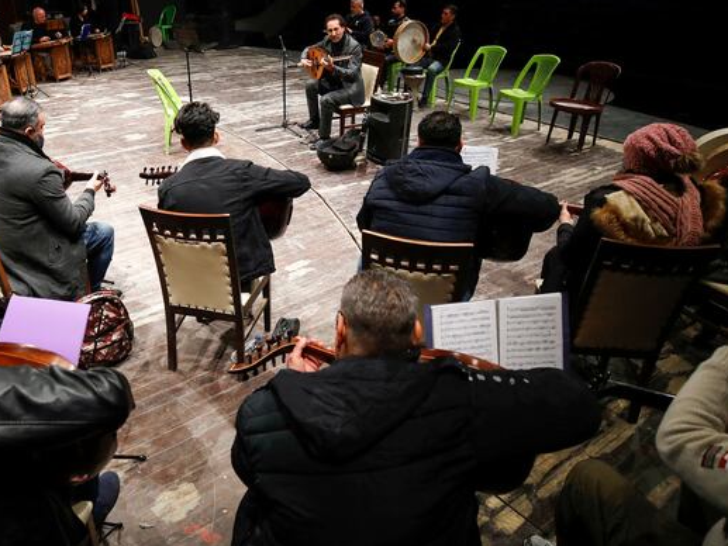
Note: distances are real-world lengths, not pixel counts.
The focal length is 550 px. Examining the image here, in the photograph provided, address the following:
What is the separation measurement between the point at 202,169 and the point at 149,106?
5622 mm

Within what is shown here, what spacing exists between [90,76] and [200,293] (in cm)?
854

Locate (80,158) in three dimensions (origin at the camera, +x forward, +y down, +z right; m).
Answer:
(5.40, -1.20, -2.97)

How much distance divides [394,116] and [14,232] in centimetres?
389

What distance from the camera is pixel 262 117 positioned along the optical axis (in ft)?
23.4

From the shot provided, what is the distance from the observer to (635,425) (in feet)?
9.31

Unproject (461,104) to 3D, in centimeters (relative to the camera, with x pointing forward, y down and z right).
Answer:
(828, -251, 141)

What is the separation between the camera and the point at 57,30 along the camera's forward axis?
857 cm

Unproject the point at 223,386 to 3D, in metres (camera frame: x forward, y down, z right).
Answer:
(2.81, 0.59, -0.74)

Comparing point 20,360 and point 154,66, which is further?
point 154,66

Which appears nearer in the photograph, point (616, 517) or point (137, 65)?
point (616, 517)

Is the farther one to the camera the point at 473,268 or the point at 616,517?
the point at 473,268

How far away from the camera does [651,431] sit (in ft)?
9.19

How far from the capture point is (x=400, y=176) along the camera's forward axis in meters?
2.59

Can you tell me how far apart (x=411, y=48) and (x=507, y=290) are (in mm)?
4211

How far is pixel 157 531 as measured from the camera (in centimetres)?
210

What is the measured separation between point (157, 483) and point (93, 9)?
11035mm

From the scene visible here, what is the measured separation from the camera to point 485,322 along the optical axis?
1.87 meters

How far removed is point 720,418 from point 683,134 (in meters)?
1.56

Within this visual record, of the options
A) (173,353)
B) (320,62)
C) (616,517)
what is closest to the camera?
(616,517)

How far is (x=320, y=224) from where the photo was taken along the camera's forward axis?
14.7 feet

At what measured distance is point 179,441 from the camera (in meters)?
2.47

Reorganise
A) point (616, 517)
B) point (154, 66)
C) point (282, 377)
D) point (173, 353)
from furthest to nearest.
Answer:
point (154, 66)
point (173, 353)
point (616, 517)
point (282, 377)
